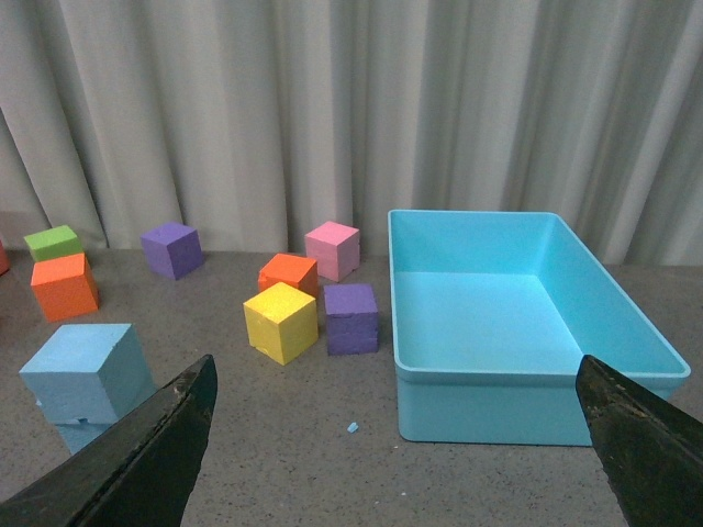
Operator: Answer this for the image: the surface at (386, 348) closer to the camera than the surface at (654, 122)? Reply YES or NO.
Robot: YES
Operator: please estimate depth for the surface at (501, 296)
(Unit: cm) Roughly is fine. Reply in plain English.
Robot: The surface at (501, 296) appears at a camera distance of 61 centimeters.
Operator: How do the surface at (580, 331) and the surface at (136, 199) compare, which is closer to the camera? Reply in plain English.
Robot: Of the surface at (580, 331) and the surface at (136, 199), nearest the camera position is the surface at (580, 331).
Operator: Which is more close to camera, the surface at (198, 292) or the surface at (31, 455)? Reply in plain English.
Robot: Comparing how far the surface at (198, 292) and the surface at (31, 455) are from the camera, the nearer is the surface at (31, 455).
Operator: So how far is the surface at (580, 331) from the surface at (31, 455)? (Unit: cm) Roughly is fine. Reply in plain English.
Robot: The 3D distance between the surface at (580, 331) and the surface at (31, 455) comes to 59 centimeters.
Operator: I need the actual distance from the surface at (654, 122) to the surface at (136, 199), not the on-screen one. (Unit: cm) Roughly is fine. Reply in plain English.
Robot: A straight line from the surface at (654, 122) to the surface at (136, 199) would be 78 centimeters long.
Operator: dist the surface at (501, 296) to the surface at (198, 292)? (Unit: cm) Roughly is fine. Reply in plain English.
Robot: The actual distance between the surface at (501, 296) and the surface at (198, 292) is close to 43 centimeters.
